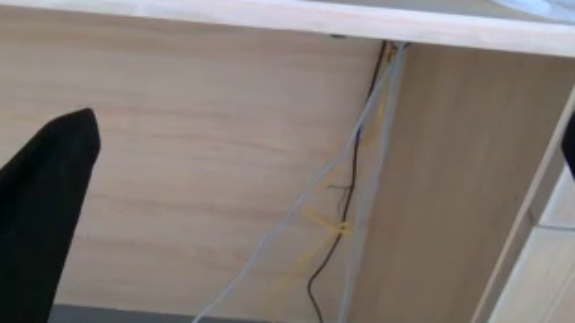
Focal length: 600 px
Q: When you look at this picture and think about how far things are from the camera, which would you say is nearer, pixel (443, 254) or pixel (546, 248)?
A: Pixel (546, 248).
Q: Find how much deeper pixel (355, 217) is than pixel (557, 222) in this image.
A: 0.582m.
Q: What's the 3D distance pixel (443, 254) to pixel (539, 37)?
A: 0.309m.
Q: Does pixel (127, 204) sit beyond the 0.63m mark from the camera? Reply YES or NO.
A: YES.
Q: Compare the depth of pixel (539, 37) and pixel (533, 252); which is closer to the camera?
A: Pixel (539, 37).
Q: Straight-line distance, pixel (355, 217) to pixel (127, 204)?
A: 0.396m.
